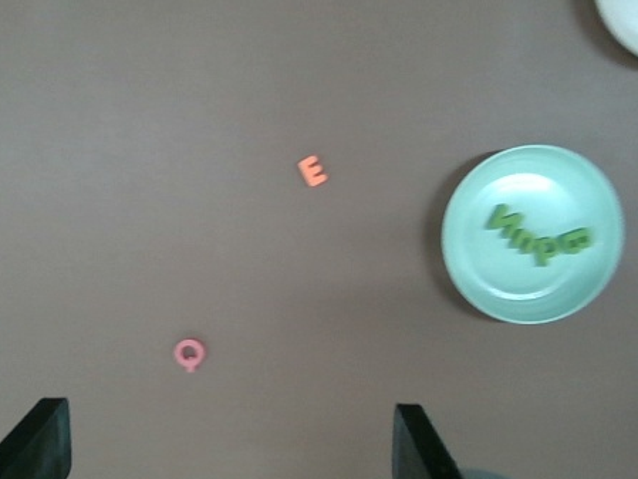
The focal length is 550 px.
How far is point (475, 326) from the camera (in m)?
0.64
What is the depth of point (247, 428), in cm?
64.6
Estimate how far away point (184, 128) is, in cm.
62.1
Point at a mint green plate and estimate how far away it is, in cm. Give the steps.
Position in the image: (533, 222)
Edges: (442, 234), (623, 234)
Size in the image = 623 - 442 = 181 px
True size: about 20.1 cm
Distance from the camera = focal length * true size / size in the image = 550 * 20.1 / 181 = 61.1 cm
